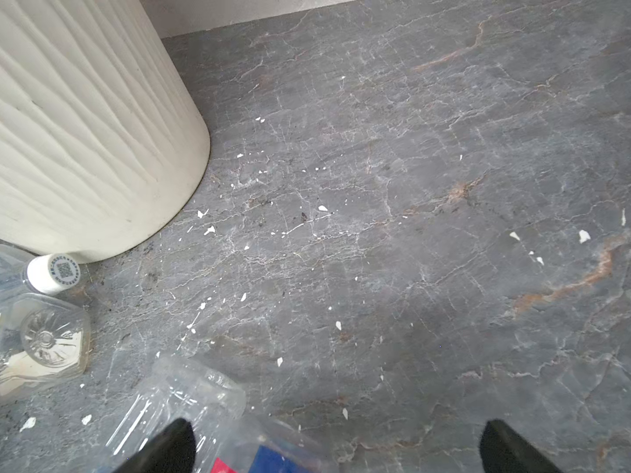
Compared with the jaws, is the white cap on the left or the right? Left
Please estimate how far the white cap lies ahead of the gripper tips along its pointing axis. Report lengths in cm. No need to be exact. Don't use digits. Sixteen centimetres
